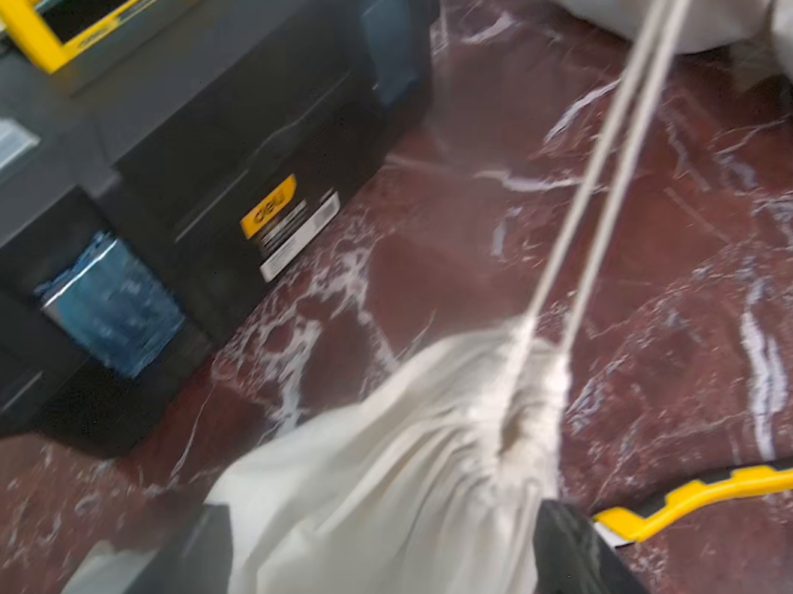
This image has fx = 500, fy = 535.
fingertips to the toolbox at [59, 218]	22.5 centimeters
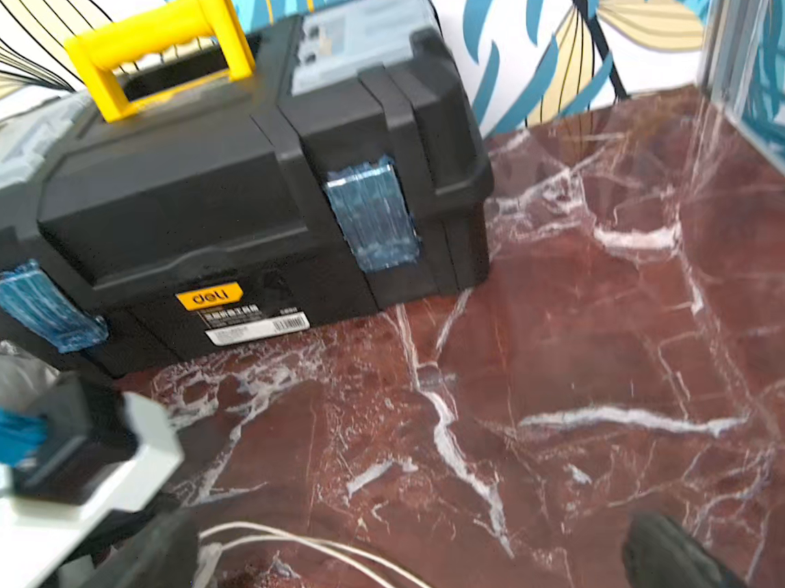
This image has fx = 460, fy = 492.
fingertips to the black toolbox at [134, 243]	30.5 centimeters
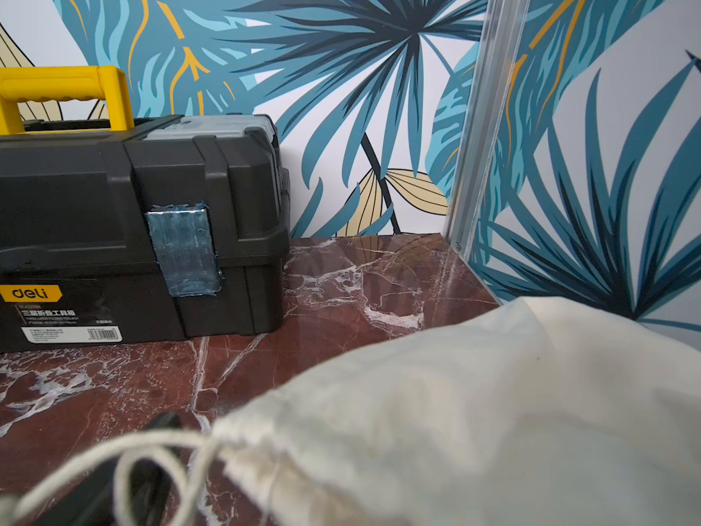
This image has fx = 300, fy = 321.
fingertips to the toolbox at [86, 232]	24.6 centimeters
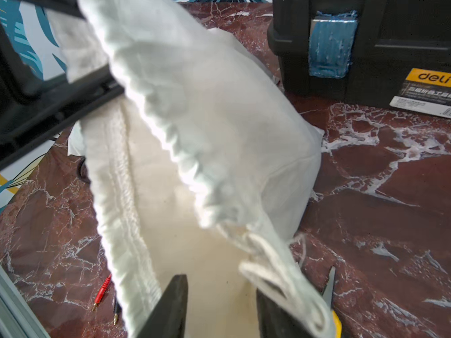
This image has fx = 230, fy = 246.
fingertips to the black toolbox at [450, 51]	29.4 centimeters
